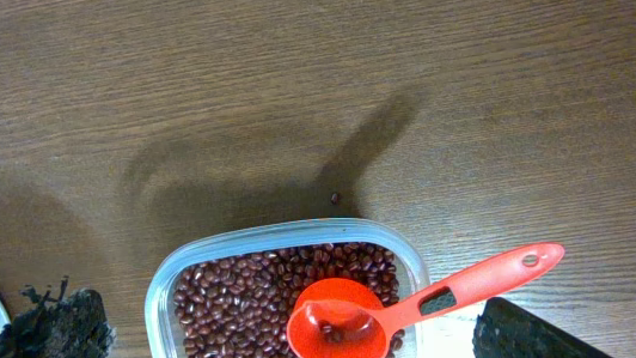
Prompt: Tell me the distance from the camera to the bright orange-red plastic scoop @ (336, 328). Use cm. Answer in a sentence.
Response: It's about 25.2 cm away.

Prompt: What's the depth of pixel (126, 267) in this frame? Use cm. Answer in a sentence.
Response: I'd estimate 28.8 cm.

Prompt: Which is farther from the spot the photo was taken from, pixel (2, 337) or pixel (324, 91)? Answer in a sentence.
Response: That would be pixel (324, 91).

